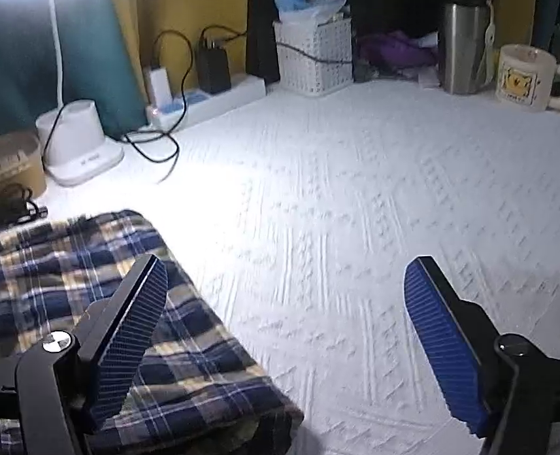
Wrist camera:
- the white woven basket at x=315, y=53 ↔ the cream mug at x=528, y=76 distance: 32.5 cm.
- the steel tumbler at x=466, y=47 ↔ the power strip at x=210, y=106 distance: 40.0 cm.
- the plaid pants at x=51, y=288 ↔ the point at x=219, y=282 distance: 13.9 cm.
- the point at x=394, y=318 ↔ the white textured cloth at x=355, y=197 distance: 15.3 cm.
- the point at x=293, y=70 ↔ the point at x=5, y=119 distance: 44.6 cm.
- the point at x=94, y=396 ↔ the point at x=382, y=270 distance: 29.4 cm.
